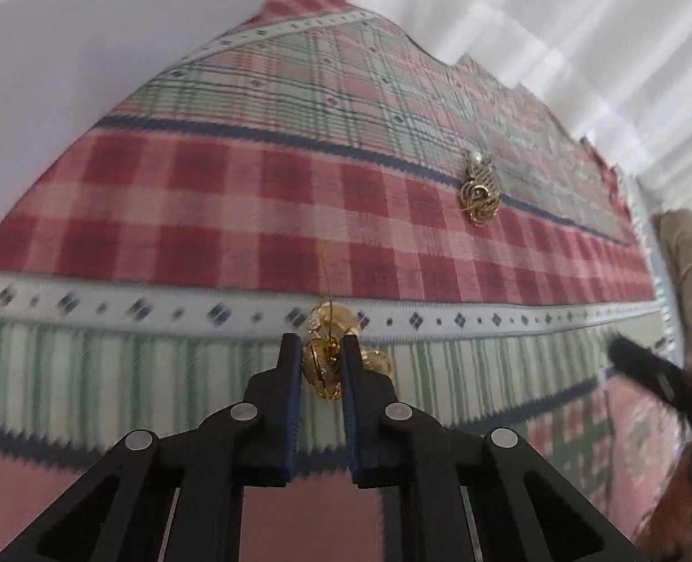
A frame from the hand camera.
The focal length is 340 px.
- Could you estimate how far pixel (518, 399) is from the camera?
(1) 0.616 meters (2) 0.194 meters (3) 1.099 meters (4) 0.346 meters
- (2) 0.194 meters
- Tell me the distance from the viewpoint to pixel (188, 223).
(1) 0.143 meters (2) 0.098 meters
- (1) 0.143 meters
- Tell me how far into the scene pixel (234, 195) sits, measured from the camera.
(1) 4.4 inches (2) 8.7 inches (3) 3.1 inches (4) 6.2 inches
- (4) 6.2 inches
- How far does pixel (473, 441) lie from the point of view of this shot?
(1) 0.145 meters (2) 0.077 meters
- (2) 0.077 meters
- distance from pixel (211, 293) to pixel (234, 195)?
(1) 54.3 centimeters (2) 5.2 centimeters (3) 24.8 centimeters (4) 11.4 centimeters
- (2) 5.2 centimeters
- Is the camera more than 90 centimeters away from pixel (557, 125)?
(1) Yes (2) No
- (2) No
